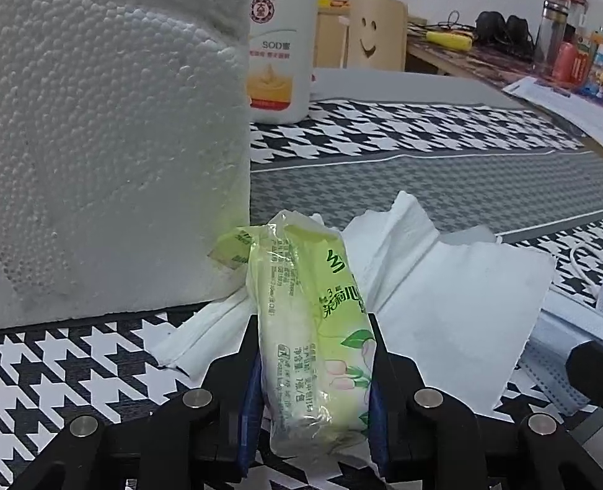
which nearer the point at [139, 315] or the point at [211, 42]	point at [211, 42]
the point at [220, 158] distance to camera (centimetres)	12
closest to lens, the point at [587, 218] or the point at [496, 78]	point at [587, 218]
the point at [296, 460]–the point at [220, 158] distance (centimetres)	11
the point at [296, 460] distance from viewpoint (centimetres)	12
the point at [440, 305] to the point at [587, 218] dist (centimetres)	22
